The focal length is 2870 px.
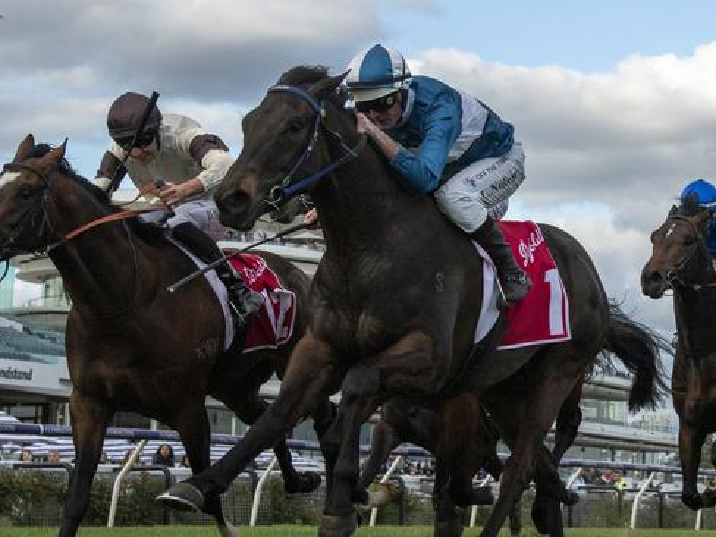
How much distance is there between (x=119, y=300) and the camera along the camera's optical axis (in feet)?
46.0

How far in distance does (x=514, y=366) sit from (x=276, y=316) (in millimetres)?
3247

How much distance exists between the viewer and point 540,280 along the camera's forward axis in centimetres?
1378

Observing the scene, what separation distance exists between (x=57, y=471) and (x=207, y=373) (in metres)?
10.5

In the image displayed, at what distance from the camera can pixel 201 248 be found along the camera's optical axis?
51.3 ft

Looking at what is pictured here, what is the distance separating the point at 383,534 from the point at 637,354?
281cm

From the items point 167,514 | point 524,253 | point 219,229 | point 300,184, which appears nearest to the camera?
point 300,184

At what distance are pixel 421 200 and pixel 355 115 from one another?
0.52 meters

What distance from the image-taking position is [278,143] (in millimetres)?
10694

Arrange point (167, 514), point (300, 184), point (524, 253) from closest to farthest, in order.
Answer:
point (300, 184), point (524, 253), point (167, 514)

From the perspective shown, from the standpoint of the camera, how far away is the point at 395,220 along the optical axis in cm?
1156

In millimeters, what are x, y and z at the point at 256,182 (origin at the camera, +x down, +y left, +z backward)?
(-312, 371, -10420)

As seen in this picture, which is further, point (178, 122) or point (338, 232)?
point (178, 122)

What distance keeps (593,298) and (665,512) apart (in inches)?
937

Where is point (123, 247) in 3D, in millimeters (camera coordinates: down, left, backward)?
(-108, 1184, -14503)

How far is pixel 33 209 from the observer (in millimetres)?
13549

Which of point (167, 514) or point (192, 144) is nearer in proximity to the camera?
point (192, 144)

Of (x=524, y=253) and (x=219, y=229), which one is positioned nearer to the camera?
(x=524, y=253)

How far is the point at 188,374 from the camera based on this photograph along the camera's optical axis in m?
14.3

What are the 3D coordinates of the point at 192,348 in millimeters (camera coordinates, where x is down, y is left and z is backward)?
(406, 837, -14544)

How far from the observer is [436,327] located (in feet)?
37.0

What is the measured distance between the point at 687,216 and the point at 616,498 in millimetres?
17542

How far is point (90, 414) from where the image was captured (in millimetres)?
13659
